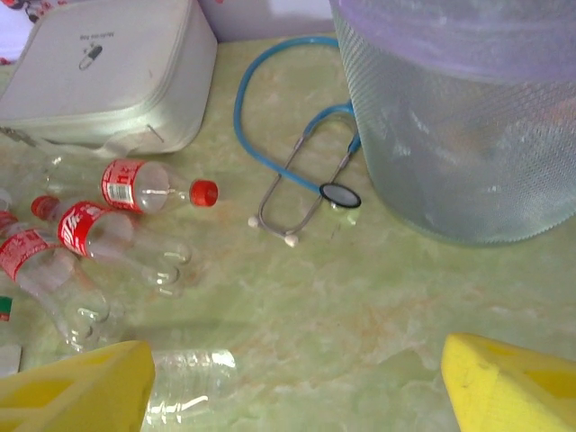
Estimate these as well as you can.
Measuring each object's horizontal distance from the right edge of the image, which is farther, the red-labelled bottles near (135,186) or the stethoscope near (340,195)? The red-labelled bottles
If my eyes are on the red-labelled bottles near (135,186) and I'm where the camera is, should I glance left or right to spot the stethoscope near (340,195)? Right
